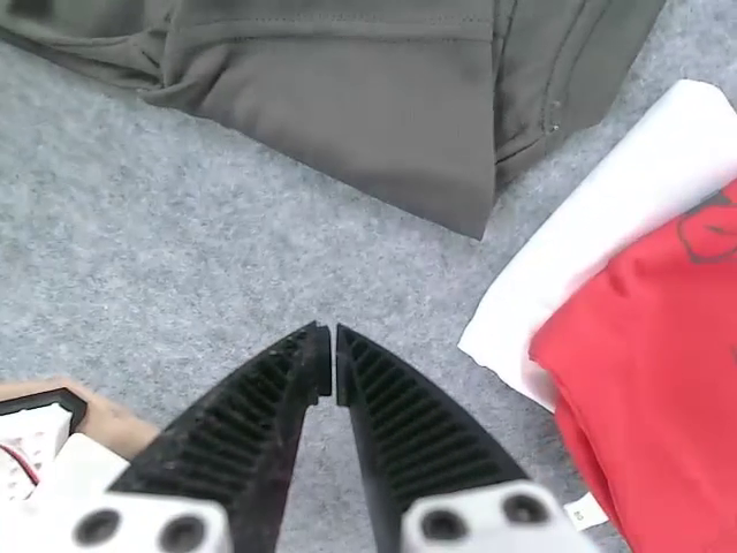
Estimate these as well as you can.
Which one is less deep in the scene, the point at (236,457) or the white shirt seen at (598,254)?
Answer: the point at (236,457)
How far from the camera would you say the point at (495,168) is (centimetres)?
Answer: 22.1 centimetres
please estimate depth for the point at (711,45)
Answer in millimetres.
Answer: 211 millimetres
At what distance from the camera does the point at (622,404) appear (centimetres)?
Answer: 21.3 centimetres
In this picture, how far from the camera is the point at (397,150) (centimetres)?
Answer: 21.6 centimetres
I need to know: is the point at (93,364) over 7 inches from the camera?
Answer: yes
